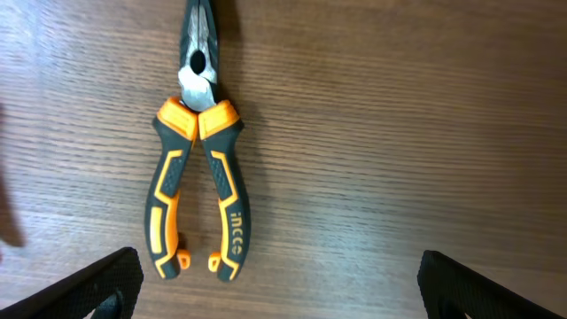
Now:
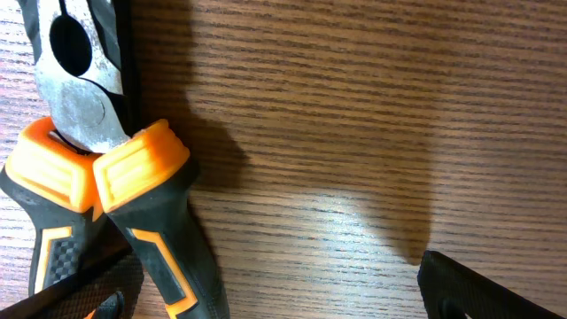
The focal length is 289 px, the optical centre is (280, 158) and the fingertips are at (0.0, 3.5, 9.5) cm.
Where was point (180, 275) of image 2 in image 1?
[231, 180]
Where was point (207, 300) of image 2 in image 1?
[242, 200]
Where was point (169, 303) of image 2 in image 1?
[222, 198]
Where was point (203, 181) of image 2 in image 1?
[243, 135]
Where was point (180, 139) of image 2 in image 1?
[235, 110]
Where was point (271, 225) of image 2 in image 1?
[279, 163]
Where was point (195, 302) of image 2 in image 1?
[237, 198]
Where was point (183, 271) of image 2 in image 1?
[233, 178]
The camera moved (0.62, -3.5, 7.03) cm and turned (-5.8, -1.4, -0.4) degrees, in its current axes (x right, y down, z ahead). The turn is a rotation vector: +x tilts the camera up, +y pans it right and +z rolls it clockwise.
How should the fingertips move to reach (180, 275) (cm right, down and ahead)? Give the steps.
In image 1: (231, 180)
Lens distortion: small
Corrected for the turn = (231, 180) rotated by (5.8, 1.4, 0.4) degrees = (238, 150)
Shift in y = 150 - 275 = -125 px
Pixels from centre = 150 - 158 = -8 px
Depth = (focal length * move down - pixels from centre * move ahead) / shift = (289 * (-3.5) - (-8) * 7.03) / (-125) = (-1011.5 - (-56.24)) / (-125) = -955.26 / (-125) = 7.6 cm
Right of the camera = (x - centre x) * depth / focal length = (180 - 280) * 7.6 / 289 = -2.6 cm
Down from the camera = (y - centre y) * depth / focal length = (275 - 158) * 7.6 / 289 = 3.1 cm
Offset = (right, down, depth) - fingertips = (-2.6, 3.1, 7.6) - (0.0, 3.5, 9.5) = (-2.6, -0.4, -1.9) cm
Between the fingers? maybe
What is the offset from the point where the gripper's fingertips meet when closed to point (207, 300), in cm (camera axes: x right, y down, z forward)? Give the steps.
In image 1: (242, 200)
Lens distortion: small
Corrected for the turn = (242, 200) rotated by (5.8, 1.4, 0.4) degrees = (249, 170)
Shift in y = 170 - 300 = -130 px
Pixels from centre = 170 - 158 = 12 px
Depth = (focal length * move down - pixels from centre * move ahead) / shift = (289 * (-3.5) - 12 * 7.03) / (-130) = (-1011.5 - 84.36) / (-130) = -1095.86 / (-130) = 8.4 cm
Right of the camera = (x - centre x) * depth / focal length = (207 - 280) * 8.4 / 289 = -2.1 cm
Down from the camera = (y - centre y) * depth / focal length = (300 - 158) * 8.4 / 289 = 4.1 cm
Offset = (right, down, depth) - fingertips = (-2.1, 4.1, 8.4) - (0.0, 3.5, 9.5) = (-2.1, 0.6, -1.1) cm
Between the fingers? maybe
